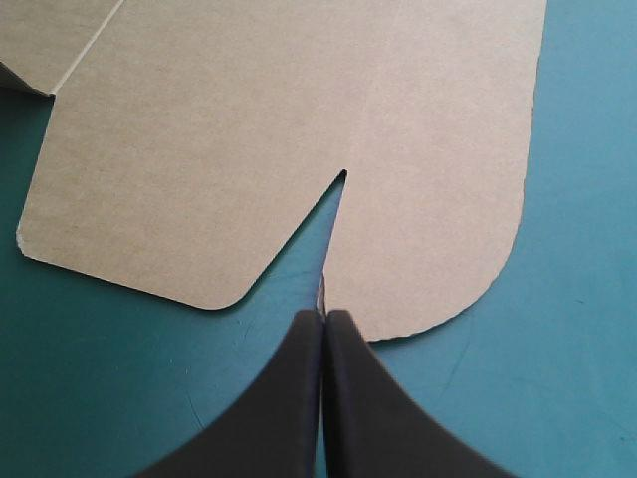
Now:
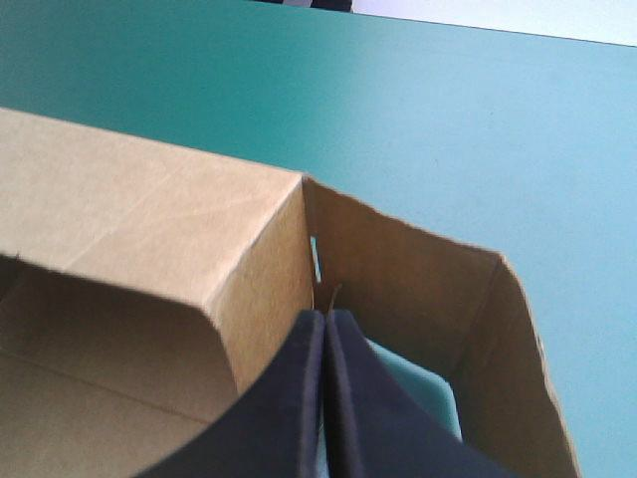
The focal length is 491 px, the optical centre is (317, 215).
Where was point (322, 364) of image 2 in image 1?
on the gripper
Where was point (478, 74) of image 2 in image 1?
out of view
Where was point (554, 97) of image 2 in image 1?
out of view
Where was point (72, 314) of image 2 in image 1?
out of view
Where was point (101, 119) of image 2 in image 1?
out of view
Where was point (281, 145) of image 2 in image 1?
out of view
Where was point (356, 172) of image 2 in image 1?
out of view
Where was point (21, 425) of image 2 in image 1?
out of view
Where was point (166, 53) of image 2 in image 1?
out of view
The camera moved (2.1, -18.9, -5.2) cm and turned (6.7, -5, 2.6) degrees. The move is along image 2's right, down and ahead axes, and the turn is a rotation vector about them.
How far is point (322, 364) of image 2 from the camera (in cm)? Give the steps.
Match in image 1: it moves with the camera, so can't triangulate
Depth ≈ 10.0 cm
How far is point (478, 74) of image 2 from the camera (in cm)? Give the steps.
Match in image 1: out of view, so can't triangulate
Depth ≈ 56.0 cm
